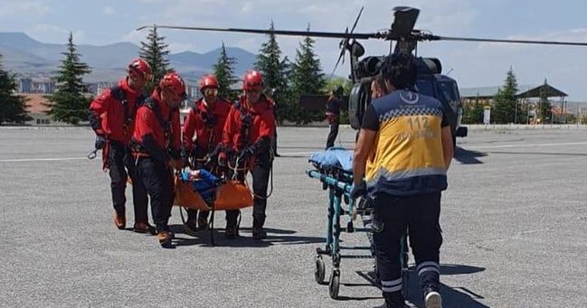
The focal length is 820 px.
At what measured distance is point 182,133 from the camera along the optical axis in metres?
9.99

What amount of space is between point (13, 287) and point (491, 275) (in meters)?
4.40

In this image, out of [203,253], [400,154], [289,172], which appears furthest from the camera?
[289,172]

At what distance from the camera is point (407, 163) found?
5977 mm

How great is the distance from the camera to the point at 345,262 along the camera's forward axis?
27.6 ft

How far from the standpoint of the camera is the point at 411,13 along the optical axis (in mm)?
13868

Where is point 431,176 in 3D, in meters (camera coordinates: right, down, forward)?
(1.02, 0.17, 6.01)

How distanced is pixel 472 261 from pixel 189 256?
297 centimetres

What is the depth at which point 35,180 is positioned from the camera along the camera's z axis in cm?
1524

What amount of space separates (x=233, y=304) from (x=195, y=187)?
3.01 metres

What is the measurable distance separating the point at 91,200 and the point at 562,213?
717 cm

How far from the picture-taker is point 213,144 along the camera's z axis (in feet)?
33.0

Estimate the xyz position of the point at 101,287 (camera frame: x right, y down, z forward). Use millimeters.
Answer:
(-1642, 1146, 7030)

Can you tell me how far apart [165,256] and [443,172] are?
11.5ft

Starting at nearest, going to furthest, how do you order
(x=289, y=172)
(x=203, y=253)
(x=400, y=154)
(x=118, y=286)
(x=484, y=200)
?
(x=400, y=154)
(x=118, y=286)
(x=203, y=253)
(x=484, y=200)
(x=289, y=172)

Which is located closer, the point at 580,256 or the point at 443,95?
the point at 580,256

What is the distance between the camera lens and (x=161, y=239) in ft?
29.4

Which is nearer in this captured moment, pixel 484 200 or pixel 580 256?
pixel 580 256

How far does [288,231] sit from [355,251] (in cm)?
158

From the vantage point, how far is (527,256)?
897 cm

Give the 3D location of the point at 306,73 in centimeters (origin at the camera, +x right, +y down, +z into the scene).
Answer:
(97, -619, 6288)

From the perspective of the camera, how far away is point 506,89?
7311cm
